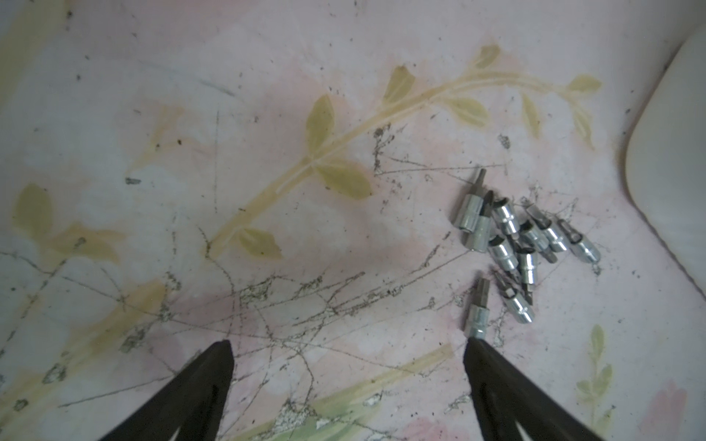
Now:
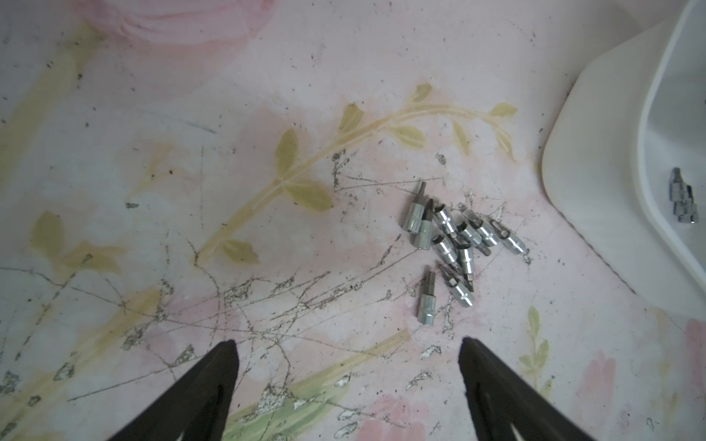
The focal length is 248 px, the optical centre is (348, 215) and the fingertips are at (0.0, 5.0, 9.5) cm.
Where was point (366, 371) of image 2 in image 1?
[400, 390]
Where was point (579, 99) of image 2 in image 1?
[680, 74]
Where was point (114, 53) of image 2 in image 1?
out of view
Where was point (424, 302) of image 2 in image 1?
[474, 315]
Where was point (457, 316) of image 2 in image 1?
[509, 332]
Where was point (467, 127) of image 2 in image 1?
[539, 103]
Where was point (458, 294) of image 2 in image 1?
[515, 308]
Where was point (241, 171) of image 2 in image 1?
[263, 145]
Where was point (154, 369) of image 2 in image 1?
[157, 376]
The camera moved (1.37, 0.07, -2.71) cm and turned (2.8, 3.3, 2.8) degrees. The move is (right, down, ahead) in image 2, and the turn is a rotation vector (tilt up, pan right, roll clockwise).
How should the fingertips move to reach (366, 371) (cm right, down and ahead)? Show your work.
In image 1: (400, 390)
Lens distortion: small
With the camera's turn undone = (400, 390) rotated by (-2.8, -3.3, -2.8) degrees = (396, 404)
Shift in y = 404 - 371 = 33 px
Pixels from centre = 404 - 215 = 189 px
Depth = (focal length * move down - pixels from centre * move ahead) / shift = (248 * 0.07 - 189 * (-2.71)) / 33 = (17.36 - (-512.19)) / 33 = 529.55 / 33 = 16.0 cm
Right of the camera ≈ 1.1 cm
Down from the camera ≈ 9.5 cm
From the fingertips = (right, down, depth) - fingertips = (1.1, 9.5, 16.0) - (0.0, 5.0, 9.5) = (1.1, 4.5, 6.5) cm
If I closed now, would that point be between the fingertips? no
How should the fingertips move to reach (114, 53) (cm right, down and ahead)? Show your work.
In image 1: out of view, so can't triangulate
Estimated depth ≈ 11.9 cm
Right of the camera ≈ -11.3 cm
Down from the camera ≈ -7.3 cm
From the fingertips = (right, down, depth) - fingertips = (-11.3, -7.3, 11.9) - (0.0, 5.0, 9.5) = (-11.3, -12.3, 2.4) cm
If I closed now, would that point be between the fingertips? no
